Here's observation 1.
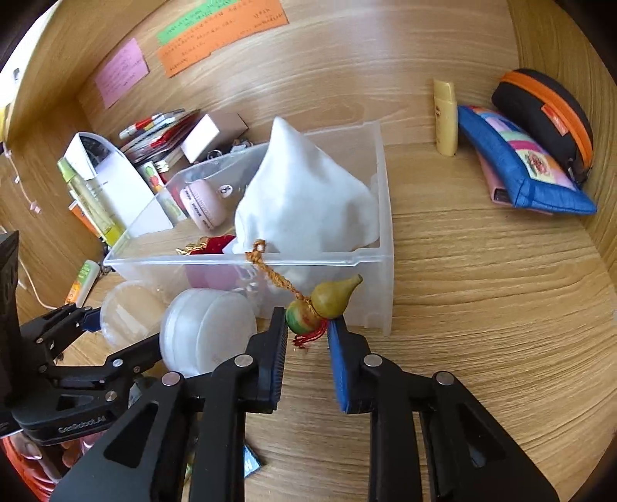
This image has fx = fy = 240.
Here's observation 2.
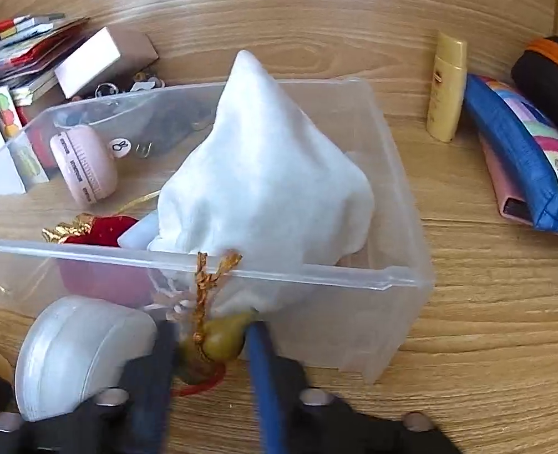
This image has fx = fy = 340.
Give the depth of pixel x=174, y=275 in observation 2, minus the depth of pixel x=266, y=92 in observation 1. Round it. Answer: -17 centimeters
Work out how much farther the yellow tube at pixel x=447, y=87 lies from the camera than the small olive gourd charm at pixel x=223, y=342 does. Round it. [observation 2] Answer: 15 centimeters
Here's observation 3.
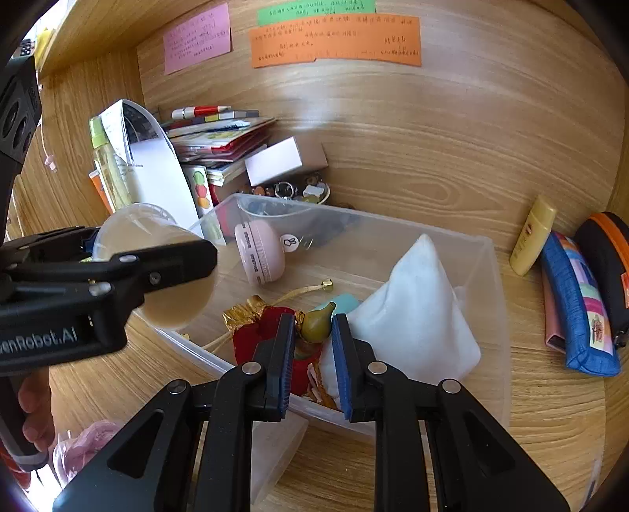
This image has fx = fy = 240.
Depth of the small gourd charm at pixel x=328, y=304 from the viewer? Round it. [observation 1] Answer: 10 centimeters
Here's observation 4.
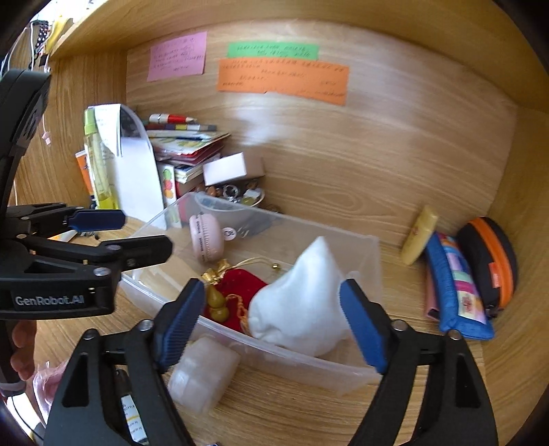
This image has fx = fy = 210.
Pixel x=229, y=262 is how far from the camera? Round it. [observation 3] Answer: 27 centimeters
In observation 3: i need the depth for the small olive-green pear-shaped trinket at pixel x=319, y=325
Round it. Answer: 11 centimeters
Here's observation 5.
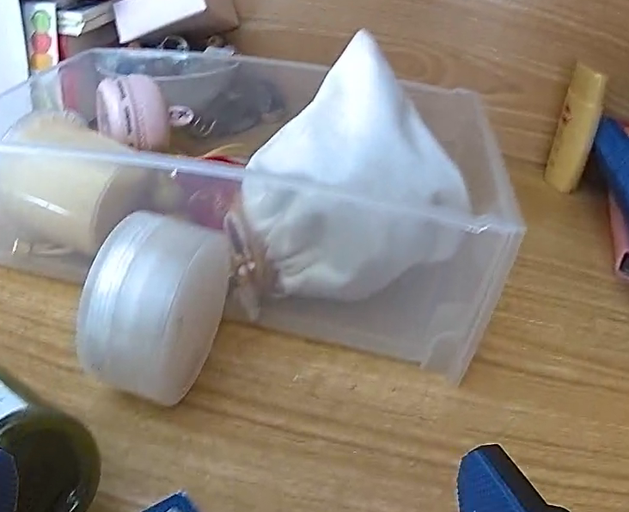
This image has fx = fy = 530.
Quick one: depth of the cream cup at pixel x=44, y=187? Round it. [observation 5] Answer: 20 centimeters
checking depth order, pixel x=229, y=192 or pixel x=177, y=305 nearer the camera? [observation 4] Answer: pixel x=177, y=305
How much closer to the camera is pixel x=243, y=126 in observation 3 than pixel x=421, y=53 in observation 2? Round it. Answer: 5 centimeters
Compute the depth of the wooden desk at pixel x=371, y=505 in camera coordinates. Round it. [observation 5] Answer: 16 centimeters
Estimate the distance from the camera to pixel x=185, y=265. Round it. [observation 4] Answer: 20 centimeters
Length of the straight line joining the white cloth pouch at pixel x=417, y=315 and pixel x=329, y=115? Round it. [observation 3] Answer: 25 centimeters
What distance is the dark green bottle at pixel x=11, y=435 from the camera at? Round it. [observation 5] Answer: 12 centimeters
